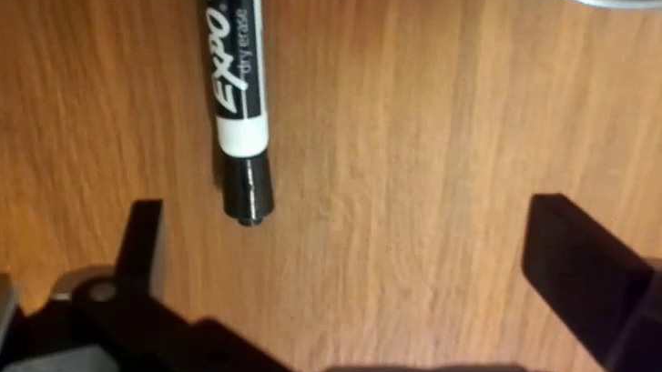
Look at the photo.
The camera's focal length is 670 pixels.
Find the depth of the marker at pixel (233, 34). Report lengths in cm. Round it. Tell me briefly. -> Looks like 20 cm.
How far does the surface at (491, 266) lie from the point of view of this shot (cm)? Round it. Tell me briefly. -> 27 cm, roughly.
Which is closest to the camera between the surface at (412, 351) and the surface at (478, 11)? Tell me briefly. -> The surface at (478, 11), I think.
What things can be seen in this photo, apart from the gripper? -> A black and white dry erase marker and part of a pale, shiny curved rim are on a wooden surface.
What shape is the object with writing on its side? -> A long, thin cylinder
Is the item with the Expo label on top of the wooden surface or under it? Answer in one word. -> On
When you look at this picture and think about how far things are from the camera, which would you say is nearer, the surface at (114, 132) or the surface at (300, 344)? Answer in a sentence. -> The nearer one is the surface at (114, 132).
